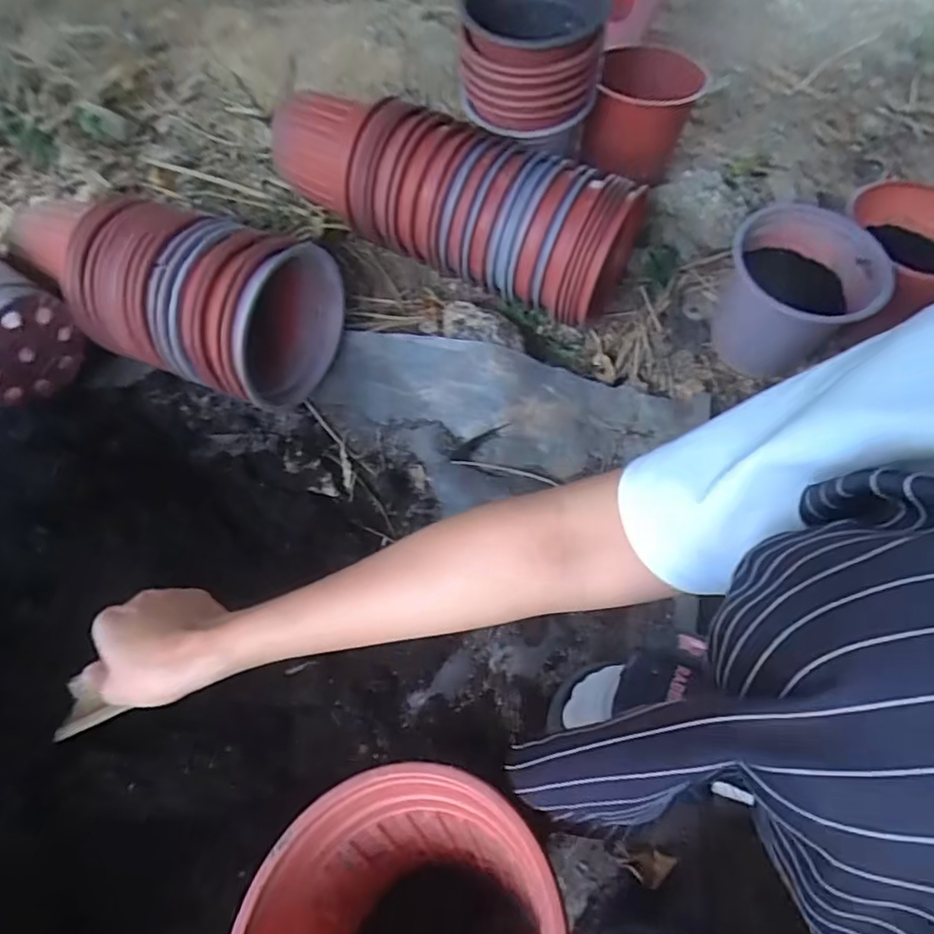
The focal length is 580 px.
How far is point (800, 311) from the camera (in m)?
0.641
